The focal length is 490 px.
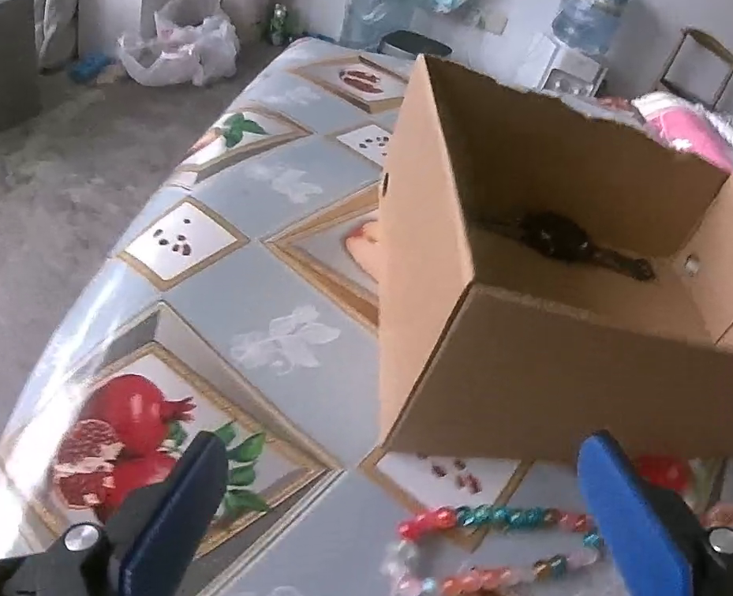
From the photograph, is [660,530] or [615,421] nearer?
[660,530]

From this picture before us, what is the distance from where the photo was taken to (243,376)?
235 millimetres

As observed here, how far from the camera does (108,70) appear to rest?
133.9cm

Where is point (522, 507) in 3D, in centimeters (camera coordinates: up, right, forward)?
(-10.3, 7.6, 21.4)

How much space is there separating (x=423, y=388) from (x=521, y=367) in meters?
0.04

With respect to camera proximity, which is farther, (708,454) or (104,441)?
(708,454)

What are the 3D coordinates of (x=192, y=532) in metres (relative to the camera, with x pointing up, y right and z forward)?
(-0.044, -0.034, 0.081)

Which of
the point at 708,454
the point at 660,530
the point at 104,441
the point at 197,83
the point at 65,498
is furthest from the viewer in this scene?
the point at 197,83

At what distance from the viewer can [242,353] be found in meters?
0.24

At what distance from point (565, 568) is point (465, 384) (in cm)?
11.5

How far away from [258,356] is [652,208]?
1.133 ft

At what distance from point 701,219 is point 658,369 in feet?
0.97

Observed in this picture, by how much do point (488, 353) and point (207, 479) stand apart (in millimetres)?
105

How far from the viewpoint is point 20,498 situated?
16.6cm

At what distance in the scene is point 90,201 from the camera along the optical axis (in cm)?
96.2

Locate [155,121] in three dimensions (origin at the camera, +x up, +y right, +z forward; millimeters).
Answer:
(500, -602, 1224)

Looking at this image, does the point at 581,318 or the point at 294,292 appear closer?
the point at 581,318

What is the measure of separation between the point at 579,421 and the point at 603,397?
0.86 inches

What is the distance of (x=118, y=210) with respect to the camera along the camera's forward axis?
37.96 inches

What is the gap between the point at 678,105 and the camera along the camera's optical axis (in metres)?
0.74

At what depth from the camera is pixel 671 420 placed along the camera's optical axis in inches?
8.03

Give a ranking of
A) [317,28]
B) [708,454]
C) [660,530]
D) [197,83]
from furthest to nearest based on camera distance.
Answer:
1. [317,28]
2. [197,83]
3. [708,454]
4. [660,530]

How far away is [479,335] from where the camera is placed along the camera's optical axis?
156 mm
